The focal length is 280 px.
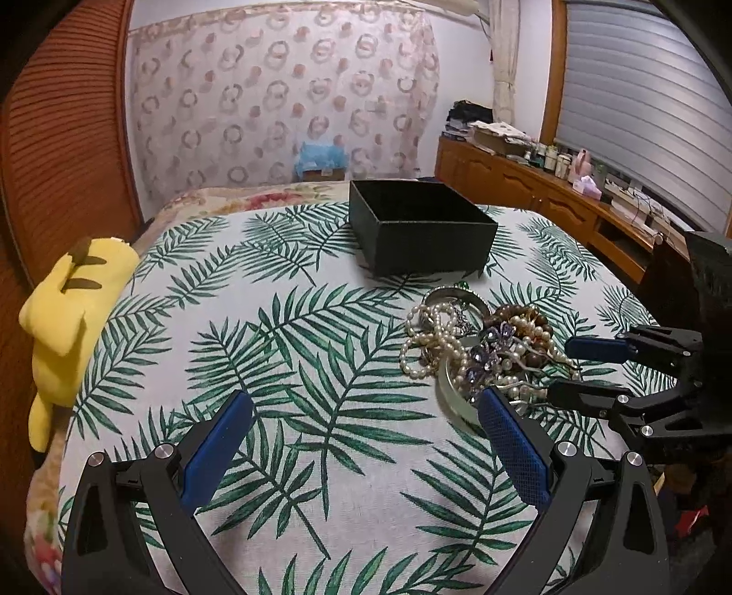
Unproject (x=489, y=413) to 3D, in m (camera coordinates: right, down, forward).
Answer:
(0.049, 0.041, 0.100)

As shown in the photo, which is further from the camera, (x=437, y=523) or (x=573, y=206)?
(x=573, y=206)

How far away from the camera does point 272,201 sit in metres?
1.129

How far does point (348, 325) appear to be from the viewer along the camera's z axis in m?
0.216

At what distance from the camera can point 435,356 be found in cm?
18.6

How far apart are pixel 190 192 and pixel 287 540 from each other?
149.6 cm

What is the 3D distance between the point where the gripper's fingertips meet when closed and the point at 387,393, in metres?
0.048

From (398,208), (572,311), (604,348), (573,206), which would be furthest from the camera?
(573,206)

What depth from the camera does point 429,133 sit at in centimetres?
194.0

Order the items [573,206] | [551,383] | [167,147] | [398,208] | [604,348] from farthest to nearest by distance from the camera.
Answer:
1. [167,147]
2. [573,206]
3. [398,208]
4. [551,383]
5. [604,348]

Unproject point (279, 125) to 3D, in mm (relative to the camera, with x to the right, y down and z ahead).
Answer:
(-613, -1331, 1622)

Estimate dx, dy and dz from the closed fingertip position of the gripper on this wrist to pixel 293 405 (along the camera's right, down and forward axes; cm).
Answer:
(-4.4, 2.2, 3.1)

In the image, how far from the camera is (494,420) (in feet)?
0.308

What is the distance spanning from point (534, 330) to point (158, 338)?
30.9cm

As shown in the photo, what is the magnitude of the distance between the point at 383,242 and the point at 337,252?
0.072m

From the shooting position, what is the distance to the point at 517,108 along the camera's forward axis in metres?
1.508

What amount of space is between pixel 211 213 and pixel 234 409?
46.50 inches

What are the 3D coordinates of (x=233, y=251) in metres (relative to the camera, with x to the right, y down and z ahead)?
(-0.150, -0.068, 0.288)

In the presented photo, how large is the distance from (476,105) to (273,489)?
2.473m

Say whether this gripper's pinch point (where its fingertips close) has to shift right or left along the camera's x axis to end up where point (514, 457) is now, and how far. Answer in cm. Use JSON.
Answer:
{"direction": "right", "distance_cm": 4.9}

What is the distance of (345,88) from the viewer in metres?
1.557

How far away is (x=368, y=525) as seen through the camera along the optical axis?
4.38 inches

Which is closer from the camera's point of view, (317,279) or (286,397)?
(286,397)

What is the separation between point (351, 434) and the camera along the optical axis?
150 millimetres

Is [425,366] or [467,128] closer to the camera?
[425,366]

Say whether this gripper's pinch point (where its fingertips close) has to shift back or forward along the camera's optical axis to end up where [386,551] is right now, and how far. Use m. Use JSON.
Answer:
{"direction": "back", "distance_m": 0.030}

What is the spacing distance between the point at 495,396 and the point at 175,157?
2.301 meters
